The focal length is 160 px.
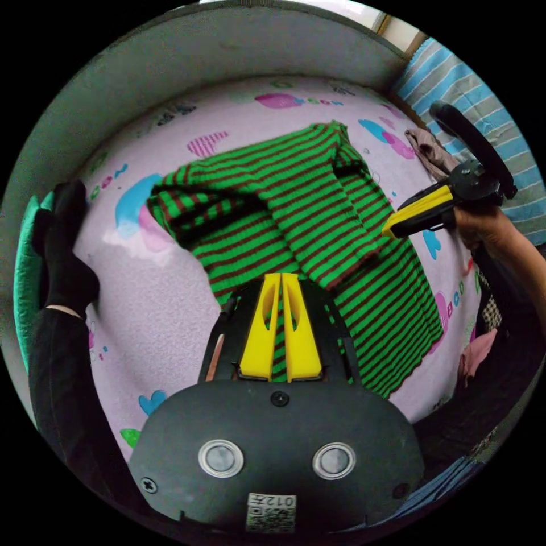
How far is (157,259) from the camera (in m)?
0.187

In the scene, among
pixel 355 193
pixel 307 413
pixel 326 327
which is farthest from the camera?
pixel 355 193

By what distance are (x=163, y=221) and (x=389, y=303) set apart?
32.7 centimetres

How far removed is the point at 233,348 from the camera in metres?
0.070

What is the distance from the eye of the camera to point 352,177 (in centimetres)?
21.4

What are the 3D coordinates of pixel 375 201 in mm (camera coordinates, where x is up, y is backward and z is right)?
(125, -213, 164)

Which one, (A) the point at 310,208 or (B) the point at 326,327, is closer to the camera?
(B) the point at 326,327

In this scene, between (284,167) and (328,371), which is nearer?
(328,371)

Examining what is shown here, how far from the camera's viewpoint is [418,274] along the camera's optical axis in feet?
0.680

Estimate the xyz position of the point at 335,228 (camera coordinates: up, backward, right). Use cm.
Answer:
(6.0, -18.2, 7.5)

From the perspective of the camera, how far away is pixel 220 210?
0.176 meters

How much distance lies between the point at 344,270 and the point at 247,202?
14.1 centimetres

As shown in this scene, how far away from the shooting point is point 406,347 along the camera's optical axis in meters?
0.191

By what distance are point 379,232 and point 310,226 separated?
119 mm

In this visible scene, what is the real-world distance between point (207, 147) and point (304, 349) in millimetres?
329

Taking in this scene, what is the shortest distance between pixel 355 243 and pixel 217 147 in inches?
10.83

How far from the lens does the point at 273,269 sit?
0.615 ft

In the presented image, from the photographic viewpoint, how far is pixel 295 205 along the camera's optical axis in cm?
17.8

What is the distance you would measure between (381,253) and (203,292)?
0.249 m

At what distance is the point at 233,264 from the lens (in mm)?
186

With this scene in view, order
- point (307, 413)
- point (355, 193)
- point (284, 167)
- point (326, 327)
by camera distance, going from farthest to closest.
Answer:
1. point (355, 193)
2. point (284, 167)
3. point (326, 327)
4. point (307, 413)

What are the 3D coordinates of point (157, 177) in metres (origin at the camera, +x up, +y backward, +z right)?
(0.173, -0.200, -0.203)
